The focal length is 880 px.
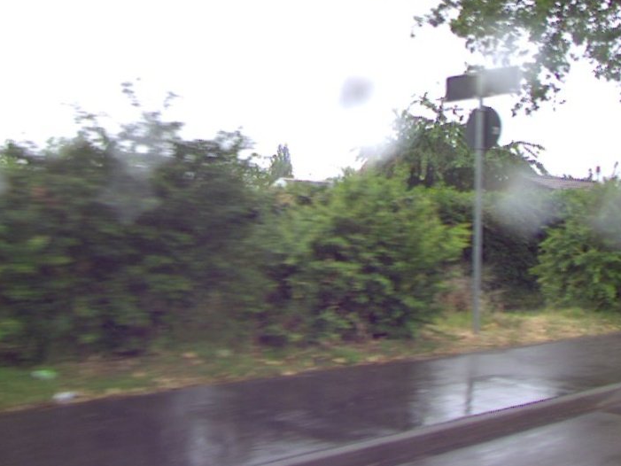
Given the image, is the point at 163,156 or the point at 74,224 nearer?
the point at 74,224

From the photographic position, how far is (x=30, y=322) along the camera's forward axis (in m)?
7.48

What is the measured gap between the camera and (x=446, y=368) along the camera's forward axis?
9.47 metres

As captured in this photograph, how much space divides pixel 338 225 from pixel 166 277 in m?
2.78

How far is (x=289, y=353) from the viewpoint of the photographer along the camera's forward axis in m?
9.26

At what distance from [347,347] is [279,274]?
1.11 metres

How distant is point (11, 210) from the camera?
7.38m

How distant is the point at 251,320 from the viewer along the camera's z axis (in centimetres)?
955

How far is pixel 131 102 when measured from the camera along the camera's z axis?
8.94 m

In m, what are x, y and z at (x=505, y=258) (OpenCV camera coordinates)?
(4.74, 0.61, 22.31)

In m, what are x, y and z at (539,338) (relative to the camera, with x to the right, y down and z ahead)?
(3.05, 1.37, 12.25)

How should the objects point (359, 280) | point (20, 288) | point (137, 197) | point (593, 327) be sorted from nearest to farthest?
point (20, 288) < point (137, 197) < point (359, 280) < point (593, 327)

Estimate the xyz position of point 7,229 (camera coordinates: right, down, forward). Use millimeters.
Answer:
(-2575, -36, 7243)

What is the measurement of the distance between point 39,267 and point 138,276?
0.99 meters

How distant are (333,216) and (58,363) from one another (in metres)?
3.89

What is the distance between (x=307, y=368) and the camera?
8971 mm

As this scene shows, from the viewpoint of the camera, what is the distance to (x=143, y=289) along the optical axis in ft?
27.2

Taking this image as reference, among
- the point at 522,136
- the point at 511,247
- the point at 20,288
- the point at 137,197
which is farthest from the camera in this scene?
the point at 522,136

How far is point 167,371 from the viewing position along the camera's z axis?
793 cm

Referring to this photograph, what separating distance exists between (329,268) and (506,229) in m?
12.9

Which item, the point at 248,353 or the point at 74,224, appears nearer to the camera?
the point at 74,224

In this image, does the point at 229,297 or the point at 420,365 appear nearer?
the point at 229,297

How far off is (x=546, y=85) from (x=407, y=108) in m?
24.9
